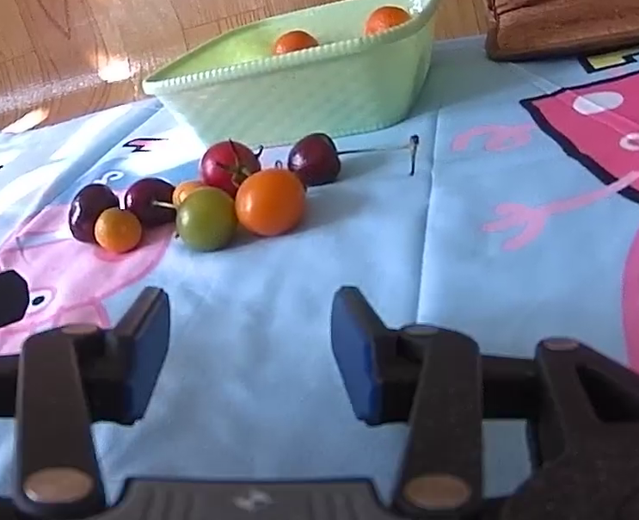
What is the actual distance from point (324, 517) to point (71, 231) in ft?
0.928

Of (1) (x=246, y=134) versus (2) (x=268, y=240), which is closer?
(2) (x=268, y=240)

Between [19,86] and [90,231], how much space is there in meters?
0.442

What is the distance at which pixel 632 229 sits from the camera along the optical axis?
20.2 centimetres

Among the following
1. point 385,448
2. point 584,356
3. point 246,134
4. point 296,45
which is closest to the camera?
point 584,356

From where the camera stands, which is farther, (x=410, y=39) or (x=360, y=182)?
(x=410, y=39)

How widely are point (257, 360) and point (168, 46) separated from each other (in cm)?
46.2

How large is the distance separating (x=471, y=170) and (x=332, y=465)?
0.155 metres

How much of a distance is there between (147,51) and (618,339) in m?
0.543

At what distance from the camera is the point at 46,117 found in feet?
2.010

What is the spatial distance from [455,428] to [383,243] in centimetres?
17.3

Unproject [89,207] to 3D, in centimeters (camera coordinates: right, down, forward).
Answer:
(-11.3, -2.4, 30.2)

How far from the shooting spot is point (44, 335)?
0.292 ft

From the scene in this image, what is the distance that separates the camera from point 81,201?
0.997ft

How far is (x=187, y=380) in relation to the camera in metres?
0.205

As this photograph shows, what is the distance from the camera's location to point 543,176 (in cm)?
24.8

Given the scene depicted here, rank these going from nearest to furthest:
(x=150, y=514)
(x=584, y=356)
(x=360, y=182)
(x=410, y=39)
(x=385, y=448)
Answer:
1. (x=150, y=514)
2. (x=584, y=356)
3. (x=385, y=448)
4. (x=360, y=182)
5. (x=410, y=39)

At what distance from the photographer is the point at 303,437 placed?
0.173 m

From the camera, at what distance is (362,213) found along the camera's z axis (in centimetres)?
26.7

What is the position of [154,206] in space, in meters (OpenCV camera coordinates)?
(-0.080, -0.025, 0.303)

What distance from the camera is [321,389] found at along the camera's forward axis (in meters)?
0.187

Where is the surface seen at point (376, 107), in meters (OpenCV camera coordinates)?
(0.031, -0.081, 0.335)

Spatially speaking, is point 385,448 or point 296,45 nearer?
point 385,448
